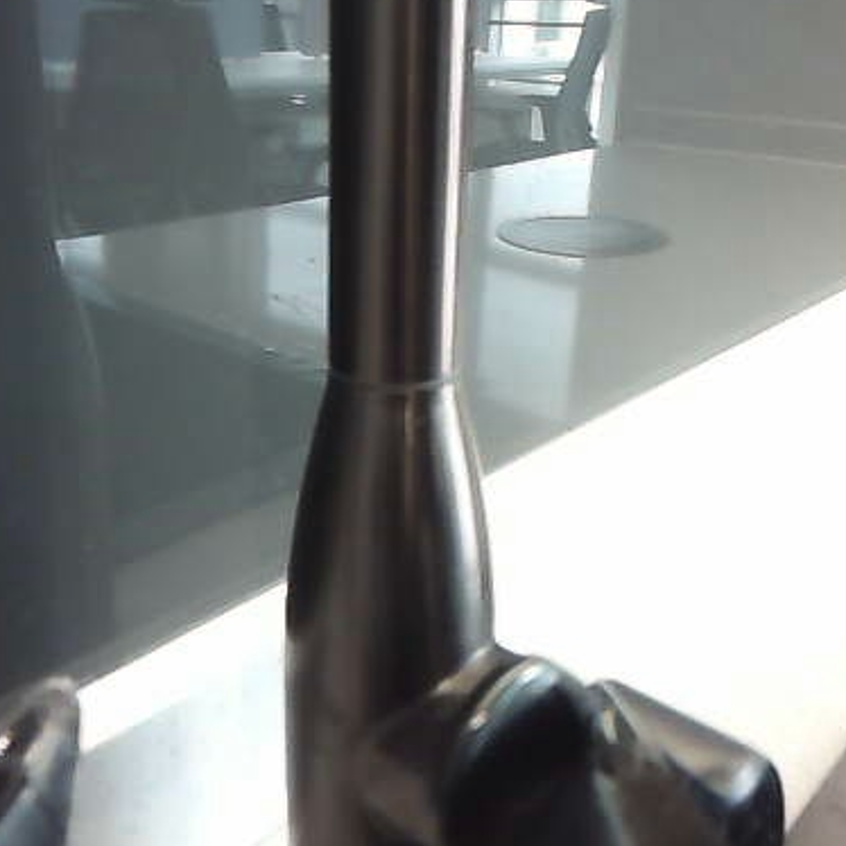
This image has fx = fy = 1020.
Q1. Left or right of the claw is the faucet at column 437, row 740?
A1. right

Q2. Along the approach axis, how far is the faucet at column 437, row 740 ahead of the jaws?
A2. 2.1 in

